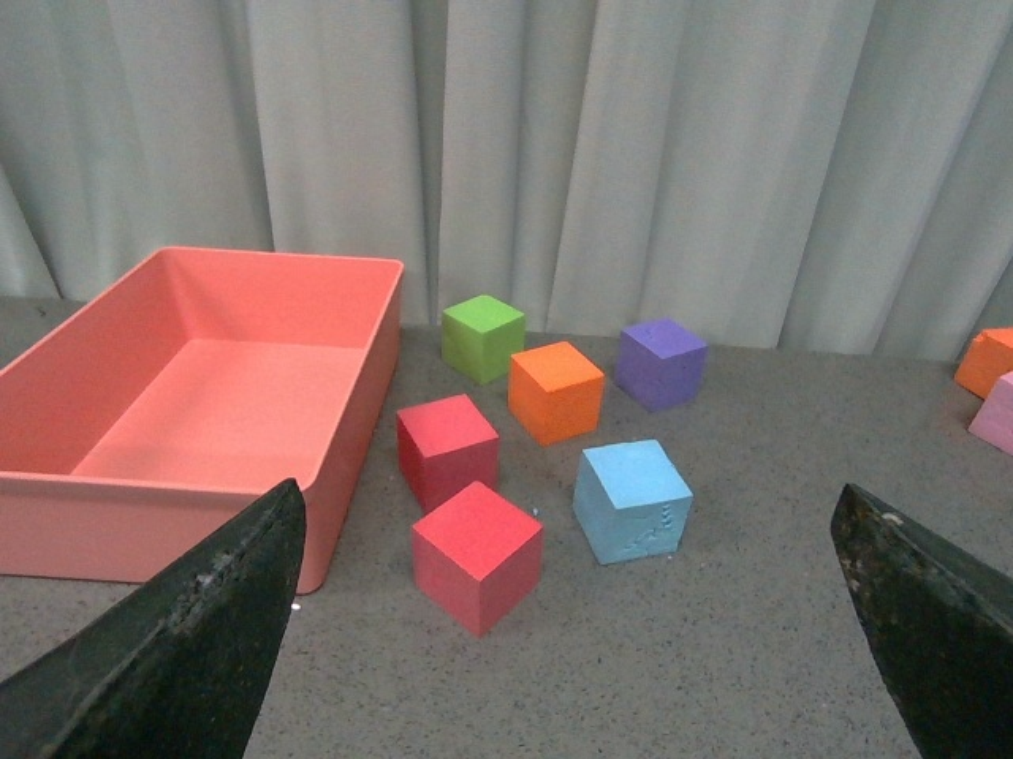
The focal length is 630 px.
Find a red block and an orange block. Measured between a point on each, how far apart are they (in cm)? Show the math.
Red block: at (477, 549), depth ≈ 37.9 cm
Orange block: at (557, 388), depth ≈ 52.6 cm
Difference in the image plane ≈ 11.4 cm
Depth difference = 52.6 - 37.9 = 14.7 cm
Straight-line distance = √(difference in the image plane² + depth difference²) = √(11.4² + 14.7²) = 18.6 cm
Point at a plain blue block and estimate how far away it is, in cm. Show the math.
Pixel: (630, 494)
Edge pixels: (622, 442), (642, 556)
Apparent size = √((642 - 622)² + (556 - 442)²) = 116 px
Physical size ≈ 8.2 cm
Distance = focal length · physical size / apparent size = 630 · 8.2 / 116 = 44.5 cm
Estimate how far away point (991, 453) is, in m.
0.583
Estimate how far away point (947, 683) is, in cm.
7.7
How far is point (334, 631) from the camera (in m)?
0.392
